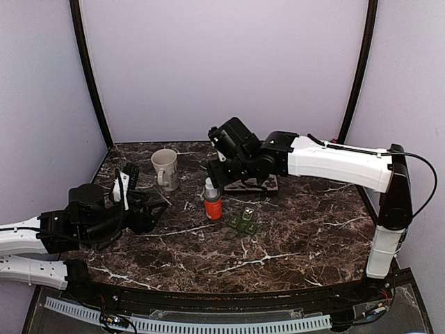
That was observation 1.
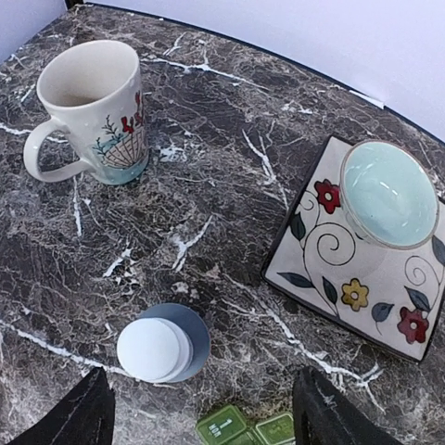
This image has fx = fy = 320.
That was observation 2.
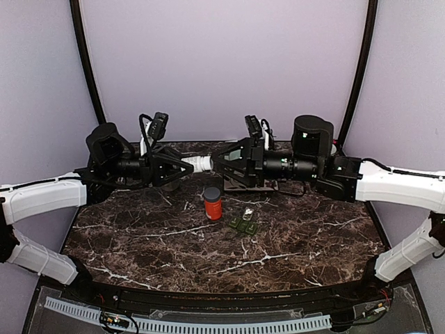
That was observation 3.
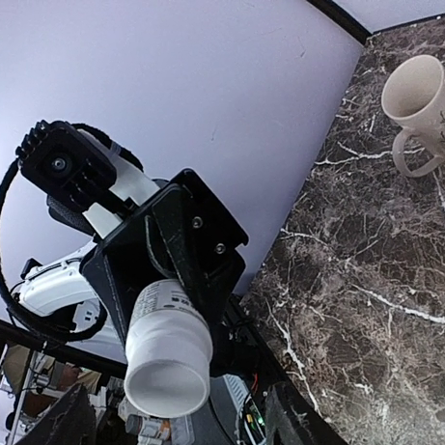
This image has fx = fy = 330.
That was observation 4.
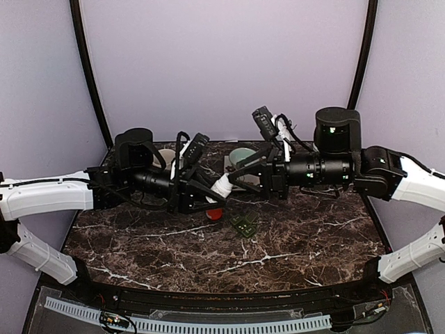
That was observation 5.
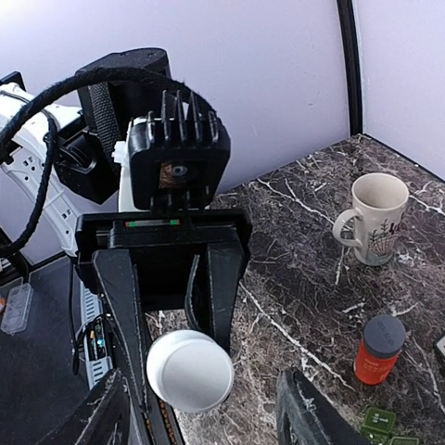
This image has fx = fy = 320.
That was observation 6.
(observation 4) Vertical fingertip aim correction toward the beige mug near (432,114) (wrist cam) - Up.
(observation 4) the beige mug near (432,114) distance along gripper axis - 0.222 meters.
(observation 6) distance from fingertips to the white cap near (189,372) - 0.012 meters.
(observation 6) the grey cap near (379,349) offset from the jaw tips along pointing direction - 0.145 meters.
